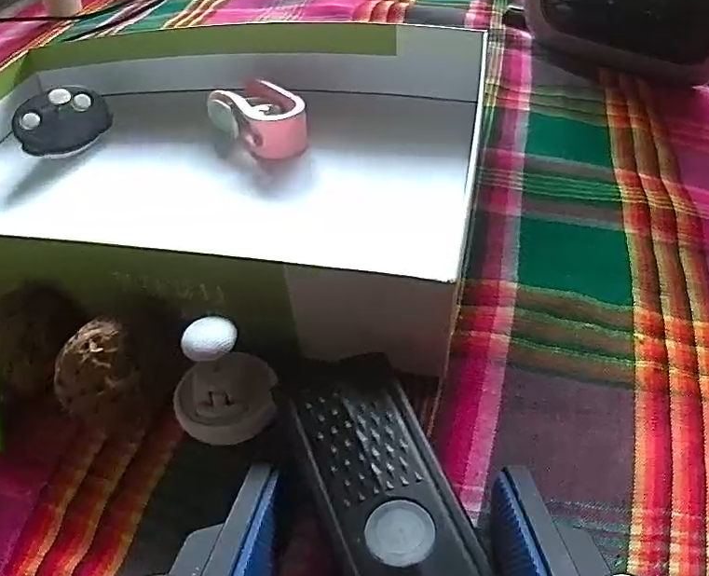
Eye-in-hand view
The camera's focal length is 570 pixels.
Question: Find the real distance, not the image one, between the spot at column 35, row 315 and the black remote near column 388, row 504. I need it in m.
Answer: 0.109 meters or so.

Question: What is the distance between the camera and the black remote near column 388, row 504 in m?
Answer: The black remote near column 388, row 504 sits about 0.103 meters away.

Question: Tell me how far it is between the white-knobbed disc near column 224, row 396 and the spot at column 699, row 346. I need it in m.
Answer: Looks like 0.132 meters.

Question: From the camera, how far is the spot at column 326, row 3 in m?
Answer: That's 0.343 meters.

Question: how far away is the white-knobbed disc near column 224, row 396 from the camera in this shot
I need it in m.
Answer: Its depth is about 0.125 meters.

